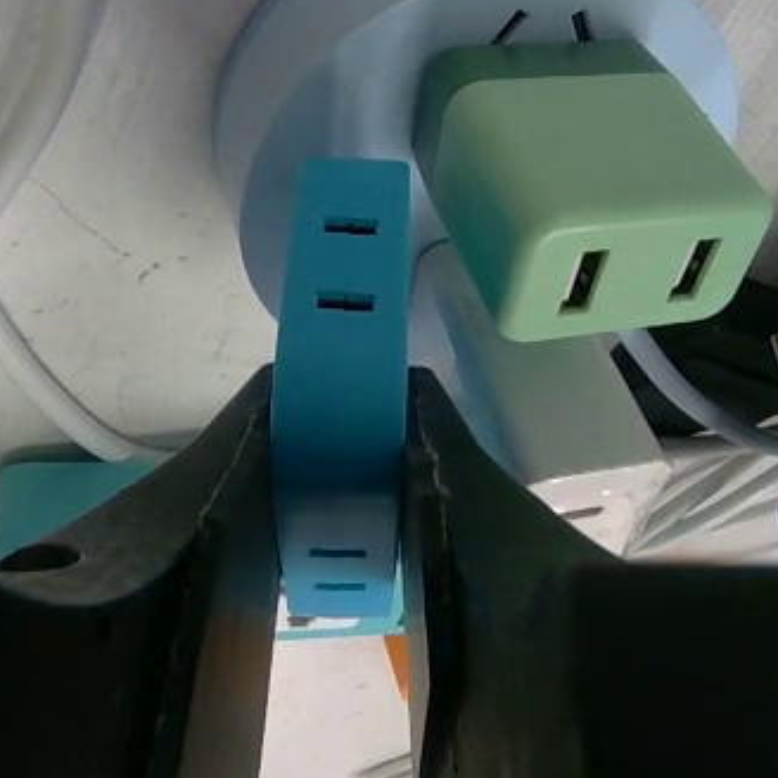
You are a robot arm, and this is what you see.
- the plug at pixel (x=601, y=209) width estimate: 4.8 centimetres
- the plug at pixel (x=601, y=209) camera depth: 13.7 centimetres
